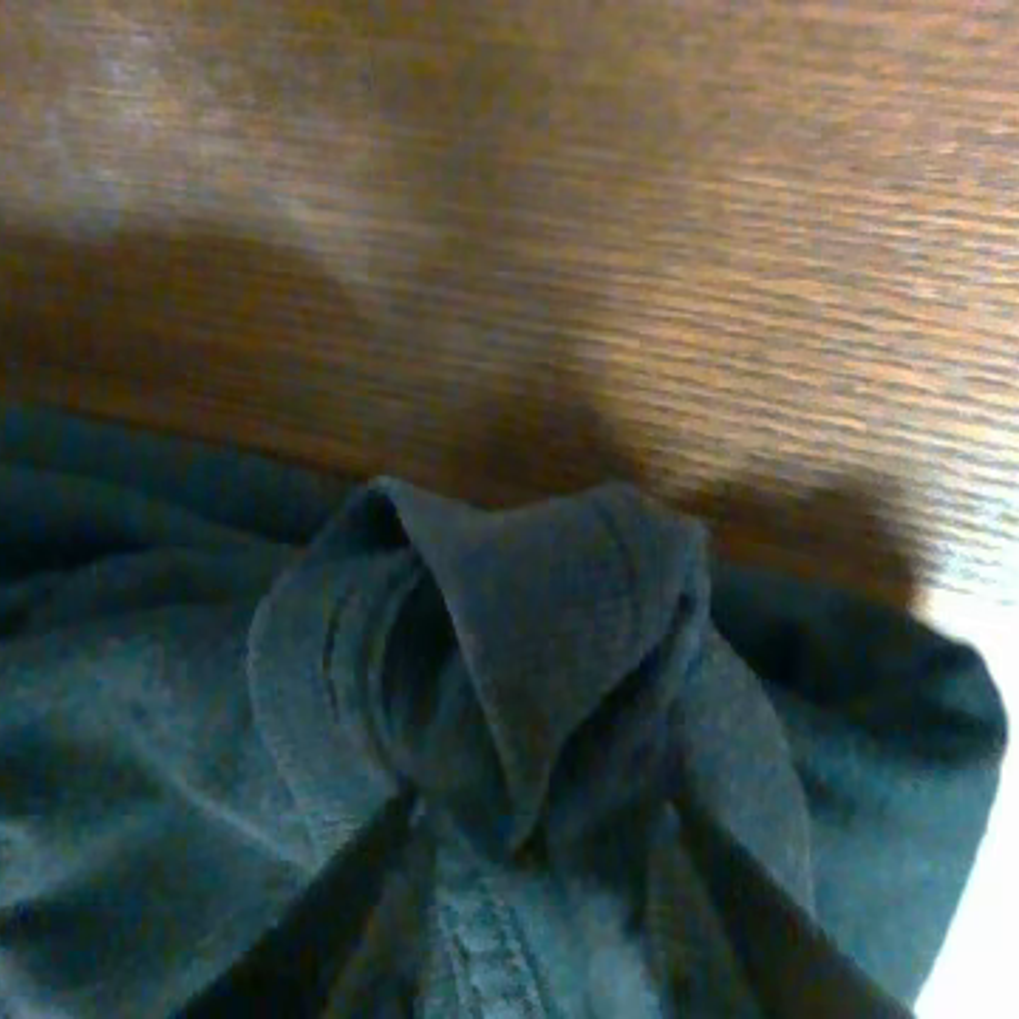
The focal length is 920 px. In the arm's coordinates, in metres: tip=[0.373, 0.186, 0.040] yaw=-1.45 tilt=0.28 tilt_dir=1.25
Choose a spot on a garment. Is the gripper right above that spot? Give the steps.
Garment: pixel (491, 638)
Where the gripper would land: (539, 843)
Gap right in the picture: about -0.005 m
Gap up in the picture: about 0.023 m
Picture right, in the arm's axes = (cos(yaw), sin(yaw)) = (cos(-1.45), sin(-1.45)) = (0.121, -0.993)
Picture up, in the arm's axes = (-sin(yaw), cos(yaw)) = (0.993, 0.121)
Move = gap right * picture right + gap up * picture up = -0.005 * (0.121, -0.993) + 0.023 * (0.993, 0.121) = (0.022, 0.008) m
Goal = tip + move = (0.373, 0.186) + (0.022, 0.008) = (0.395, 0.194) m
Distance to move = sqrt(0.022^2 + 0.008^2) = 0.023 m
Lined up (within 0.02 m)? 0.023 >= 0.02, so no
